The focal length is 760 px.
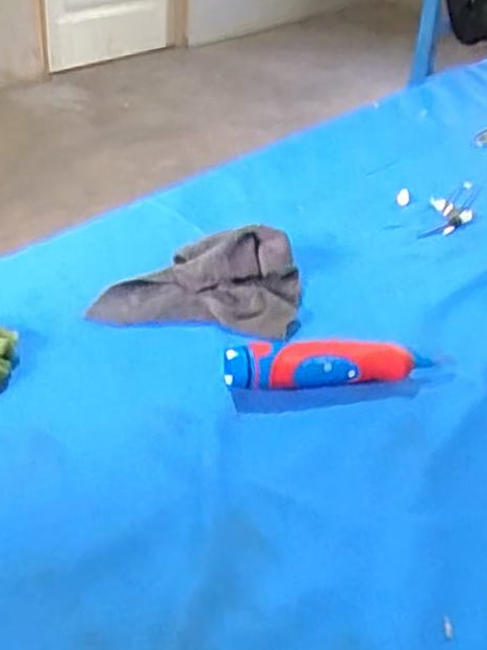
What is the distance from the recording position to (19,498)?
0.431 m

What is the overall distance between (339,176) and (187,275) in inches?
10.59

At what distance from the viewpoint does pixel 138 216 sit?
2.258 feet

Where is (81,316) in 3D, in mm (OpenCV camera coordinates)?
(-118, -7, 564)

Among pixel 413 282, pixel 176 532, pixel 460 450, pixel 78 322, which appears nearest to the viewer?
pixel 176 532

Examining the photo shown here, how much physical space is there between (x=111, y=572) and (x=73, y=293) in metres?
0.245

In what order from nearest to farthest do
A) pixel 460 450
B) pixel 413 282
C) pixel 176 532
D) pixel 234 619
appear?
pixel 234 619
pixel 176 532
pixel 460 450
pixel 413 282

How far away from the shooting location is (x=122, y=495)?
0.436m

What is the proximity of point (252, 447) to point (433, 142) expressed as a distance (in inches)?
20.86

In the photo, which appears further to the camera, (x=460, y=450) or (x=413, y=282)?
(x=413, y=282)

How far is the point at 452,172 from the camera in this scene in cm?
81.3

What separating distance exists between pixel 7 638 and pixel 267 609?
123 millimetres

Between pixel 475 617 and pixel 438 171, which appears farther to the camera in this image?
pixel 438 171

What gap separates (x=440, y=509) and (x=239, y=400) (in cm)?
14.3

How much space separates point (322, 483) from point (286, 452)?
0.030 meters

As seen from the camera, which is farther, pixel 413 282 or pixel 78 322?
pixel 413 282

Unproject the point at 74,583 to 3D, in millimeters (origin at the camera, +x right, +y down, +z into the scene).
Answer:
(-84, 129, 389)

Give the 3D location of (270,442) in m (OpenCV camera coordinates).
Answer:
(0.017, 0.072, 0.475)

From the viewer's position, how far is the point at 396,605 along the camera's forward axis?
0.387 m

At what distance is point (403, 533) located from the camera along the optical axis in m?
0.426

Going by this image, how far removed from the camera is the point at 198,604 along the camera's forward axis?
0.380m

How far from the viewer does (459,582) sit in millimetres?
402

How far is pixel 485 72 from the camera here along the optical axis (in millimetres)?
1196
